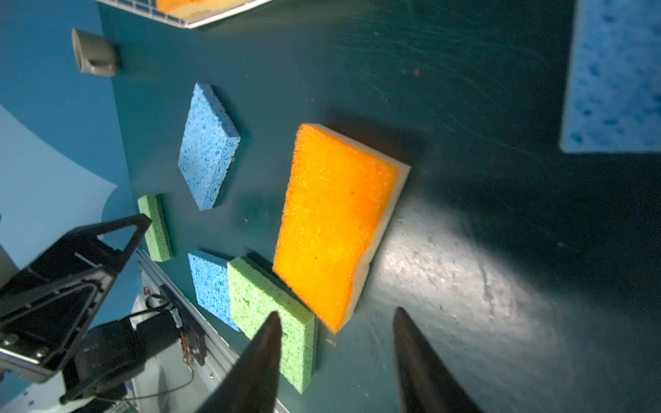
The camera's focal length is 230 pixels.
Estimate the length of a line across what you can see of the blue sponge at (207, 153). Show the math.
Actual span ≈ 12.3 cm
Endpoints: (196, 203), (219, 101)
Apparent span = √((219 - 196)² + (203 - 101)²) = 105 px
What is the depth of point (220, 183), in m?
0.267
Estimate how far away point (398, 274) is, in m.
0.148
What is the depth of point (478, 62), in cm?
10.4
